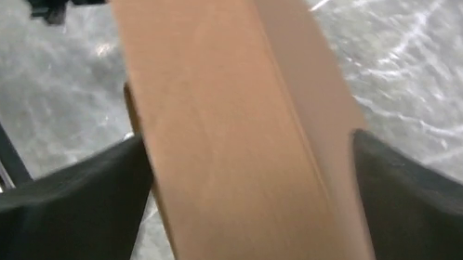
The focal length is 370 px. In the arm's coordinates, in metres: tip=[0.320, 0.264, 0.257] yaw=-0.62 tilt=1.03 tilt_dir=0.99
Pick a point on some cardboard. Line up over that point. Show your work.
Cardboard: at (247, 110)
Where the gripper would land: (253, 138)
Gap right in the picture: about 0.002 m
Gap up in the picture: about 0.008 m
Picture right, in the arm's axes = (cos(yaw), sin(yaw)) = (cos(-0.62), sin(-0.62)) = (0.814, -0.581)
Picture up, in the arm's axes = (-sin(yaw), cos(yaw)) = (0.581, 0.814)
Move = gap right * picture right + gap up * picture up = 0.002 * (0.814, -0.581) + 0.008 * (0.581, 0.814) = (0.006, 0.005) m
Target = tip + move = (0.320, 0.264) + (0.006, 0.005) = (0.326, 0.269) m
Distance to move = sqrt(0.006^2 + 0.005^2) = 0.008 m
Already lined up (within 0.02 m)? 0.008 < 0.02, so yes
